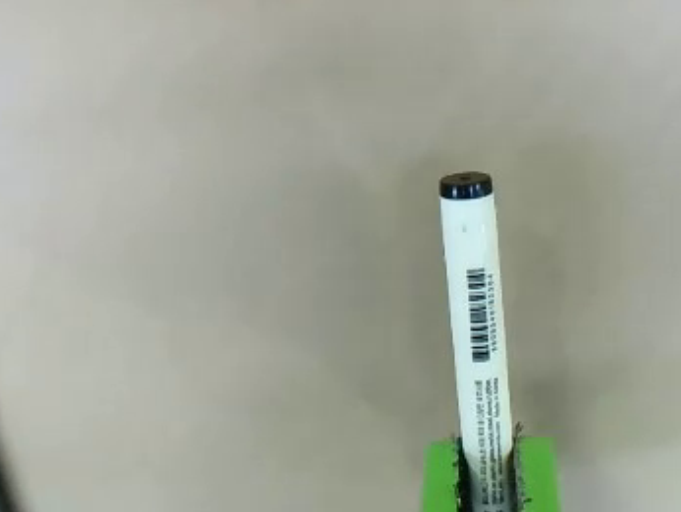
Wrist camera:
Along the viewing direction, how far away is the spot at <26, 83>? -> 0.156 meters
Please report how much more distance separates the camera from the spot at <292, 268> than from the spot at <449, 16>. -> 0.029 meters
Compute the norm of the vector from the spot at <449, 16> to the marker pen at <477, 345>. -> 0.064 meters
Does the marker pen at <477, 345> lie beyond 0.3 meters of the camera? -> Nope
Figure out whether the spot at <613, 138> or the spot at <546, 343> is nearer the camera. -> The spot at <613, 138>
So how far away from us is the spot at <660, 274> in this picture? -> 0.146 meters
Judge whether the spot at <569, 288> lies more than 0.4 meters away from the camera. -> Nope
What distance is there between the spot at <660, 274> and the spot at <613, 138>? -> 0.034 meters
